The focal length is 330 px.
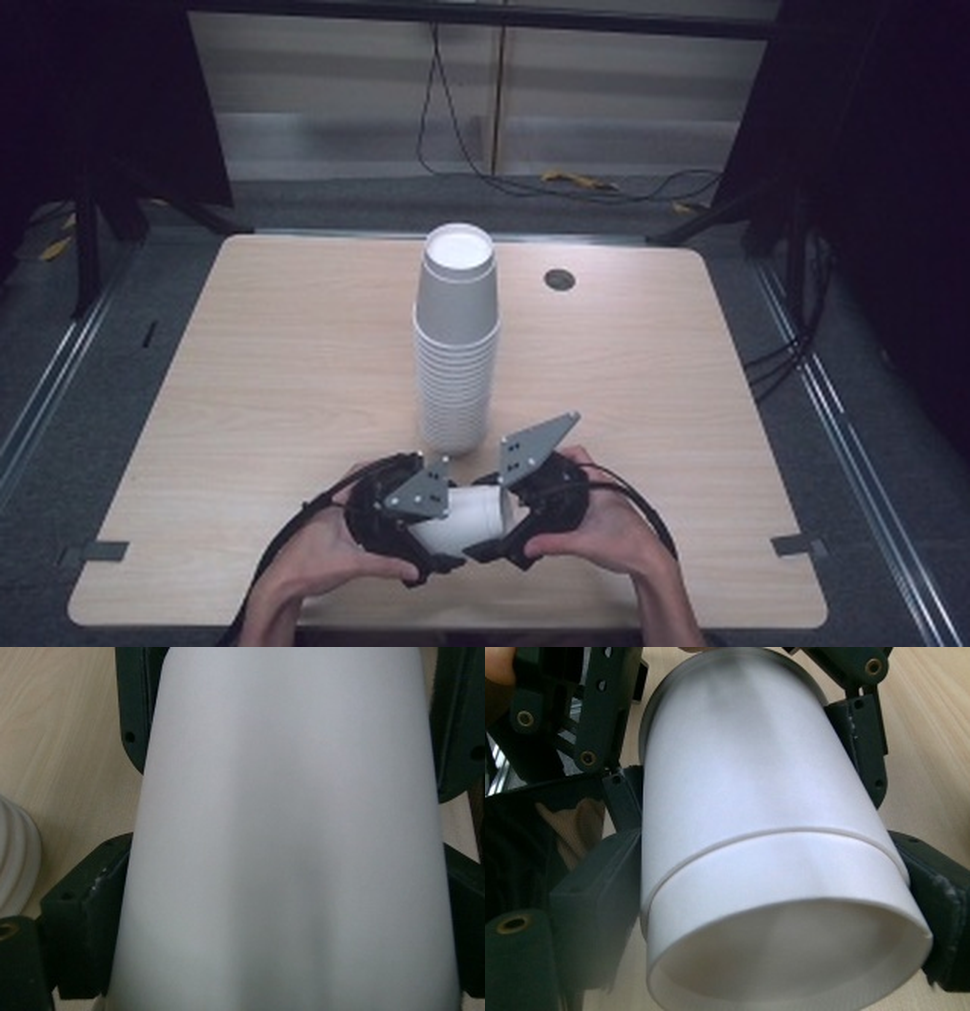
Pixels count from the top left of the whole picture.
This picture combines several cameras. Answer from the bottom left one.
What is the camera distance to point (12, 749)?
19.1 centimetres

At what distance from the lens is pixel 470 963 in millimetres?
62

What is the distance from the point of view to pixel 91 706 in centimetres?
20.0

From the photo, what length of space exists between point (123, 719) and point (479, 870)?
9.0cm

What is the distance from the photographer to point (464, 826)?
0.156m

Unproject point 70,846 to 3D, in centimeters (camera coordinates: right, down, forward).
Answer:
(-8.6, 0.9, 16.2)

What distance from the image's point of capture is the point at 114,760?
18.1cm

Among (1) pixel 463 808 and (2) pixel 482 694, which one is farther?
(1) pixel 463 808

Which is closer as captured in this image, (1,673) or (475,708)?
(475,708)

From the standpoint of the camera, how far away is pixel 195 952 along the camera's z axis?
53 mm

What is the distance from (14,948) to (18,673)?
23.6 cm

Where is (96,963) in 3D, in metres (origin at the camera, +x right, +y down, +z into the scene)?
(-0.028, 0.026, 0.063)

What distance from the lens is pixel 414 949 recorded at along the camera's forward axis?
0.053 metres

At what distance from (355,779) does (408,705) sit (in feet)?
0.066

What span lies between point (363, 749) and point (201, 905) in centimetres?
3.7

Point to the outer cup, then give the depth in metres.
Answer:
[287, 829], 0.054 metres

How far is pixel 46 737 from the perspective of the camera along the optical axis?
19.3 centimetres

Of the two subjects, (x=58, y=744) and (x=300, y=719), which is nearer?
(x=300, y=719)
